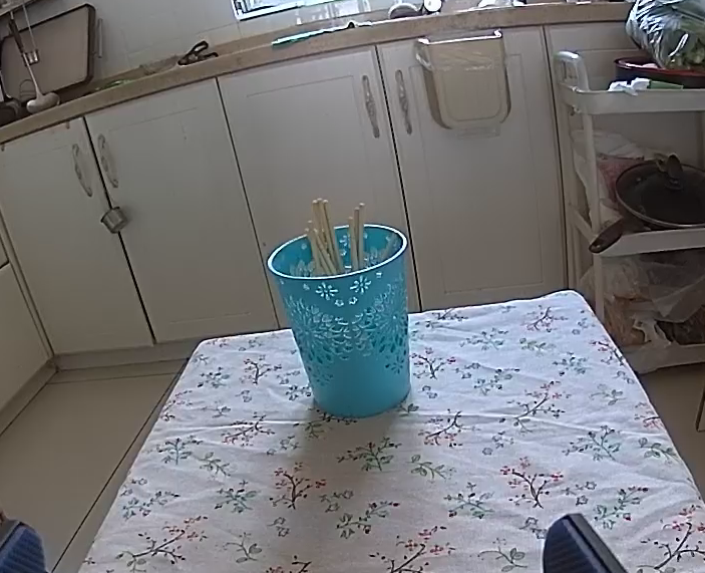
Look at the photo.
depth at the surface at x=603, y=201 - 119 centimeters
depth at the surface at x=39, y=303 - 163 centimeters
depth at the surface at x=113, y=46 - 180 centimeters
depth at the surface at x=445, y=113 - 121 centimeters
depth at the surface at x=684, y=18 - 91 centimeters
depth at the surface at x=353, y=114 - 133 centimeters
